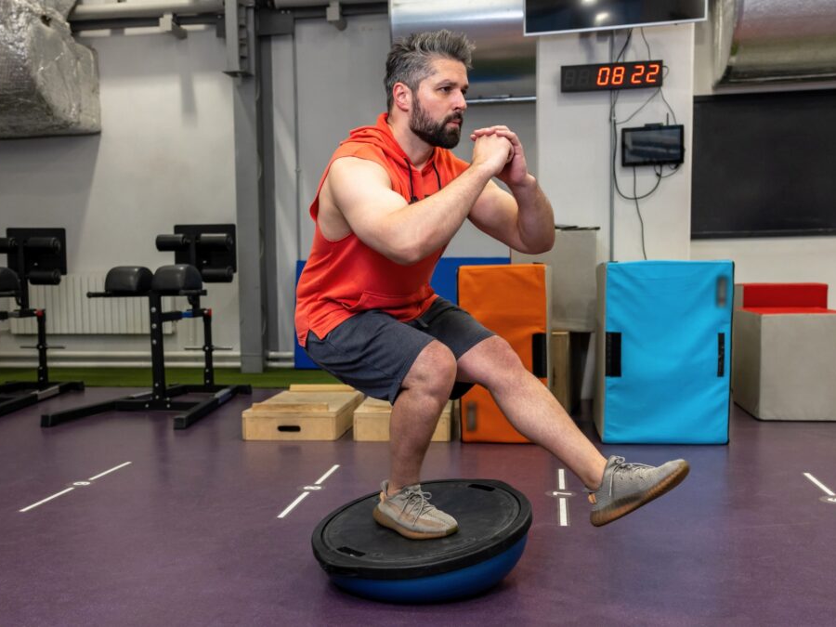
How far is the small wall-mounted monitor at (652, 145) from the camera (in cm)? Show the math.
Endpoints: (620, 145), (684, 145)
True size ≈ 40.1 cm
Size in the image = 684 − 620 = 64 px
Focal length ≈ 740 px
Distance = focal length × true size / size in the image = 740 × 40.1 / 64 = 463.7 cm
